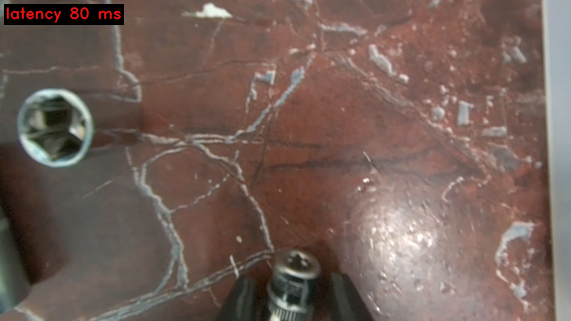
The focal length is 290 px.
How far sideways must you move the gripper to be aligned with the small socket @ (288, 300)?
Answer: 0.1 cm to the left
